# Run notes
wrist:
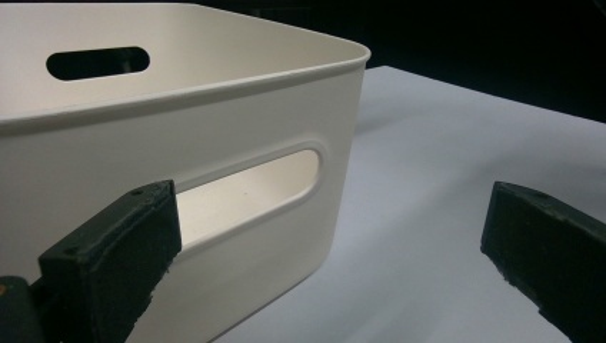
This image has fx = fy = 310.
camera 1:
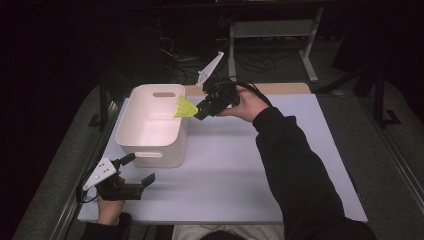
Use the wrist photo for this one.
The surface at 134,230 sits 6.5 centimeters from the camera.
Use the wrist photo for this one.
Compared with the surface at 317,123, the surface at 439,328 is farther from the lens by 4.3 centimeters.
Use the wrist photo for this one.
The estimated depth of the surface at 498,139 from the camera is 43.5 centimeters.
